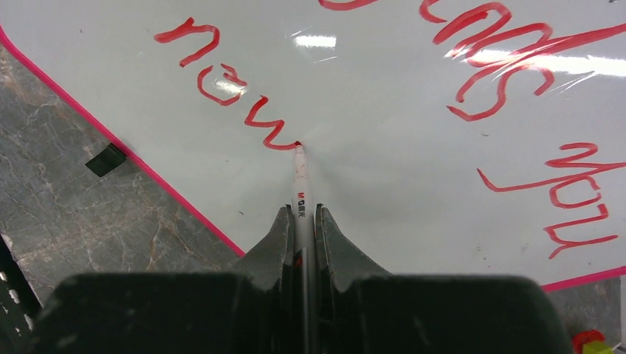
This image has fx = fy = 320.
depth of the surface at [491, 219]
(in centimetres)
19.2 centimetres

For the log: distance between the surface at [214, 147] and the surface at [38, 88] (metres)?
0.129 metres

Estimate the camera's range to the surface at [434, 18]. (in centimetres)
13.9 centimetres

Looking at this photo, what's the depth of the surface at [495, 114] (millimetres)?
157 millimetres

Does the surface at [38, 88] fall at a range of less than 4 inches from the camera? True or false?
false

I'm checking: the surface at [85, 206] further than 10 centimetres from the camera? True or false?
true

